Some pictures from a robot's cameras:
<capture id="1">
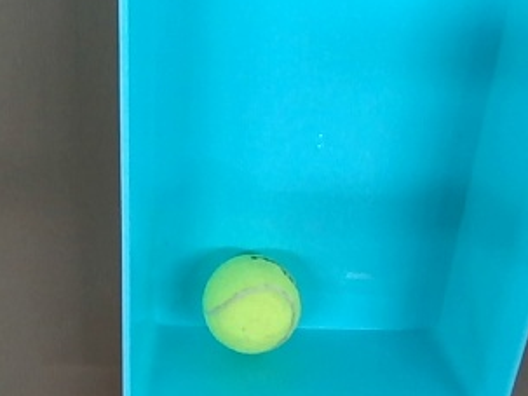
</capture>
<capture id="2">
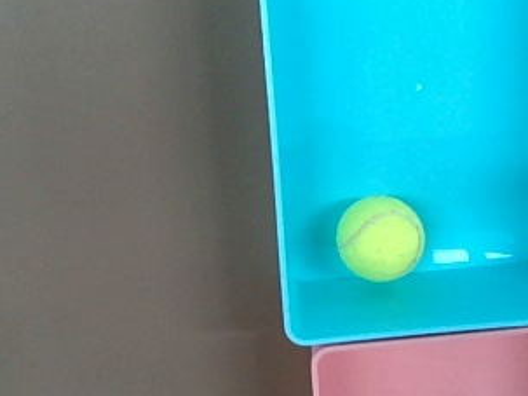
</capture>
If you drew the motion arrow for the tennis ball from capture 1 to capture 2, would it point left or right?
right
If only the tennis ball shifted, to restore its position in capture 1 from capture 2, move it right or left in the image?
left
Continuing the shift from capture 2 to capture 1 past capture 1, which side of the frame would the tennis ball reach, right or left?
left
